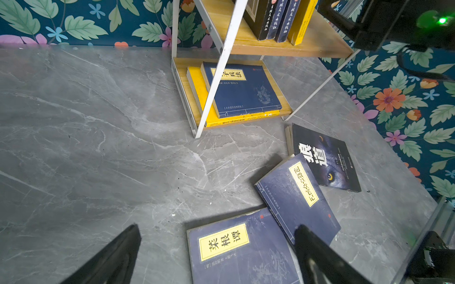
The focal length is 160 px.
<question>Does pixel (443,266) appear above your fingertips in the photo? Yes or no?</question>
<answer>No</answer>
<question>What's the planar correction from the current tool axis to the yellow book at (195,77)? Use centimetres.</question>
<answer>Left 6 cm; up 5 cm</answer>
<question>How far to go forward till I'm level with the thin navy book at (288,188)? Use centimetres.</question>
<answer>21 cm</answer>
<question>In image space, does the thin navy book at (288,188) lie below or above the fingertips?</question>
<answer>Above</answer>
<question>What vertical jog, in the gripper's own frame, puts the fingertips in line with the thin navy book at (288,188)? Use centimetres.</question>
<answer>Down 15 cm</answer>
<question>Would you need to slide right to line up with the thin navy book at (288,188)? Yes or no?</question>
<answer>Yes</answer>
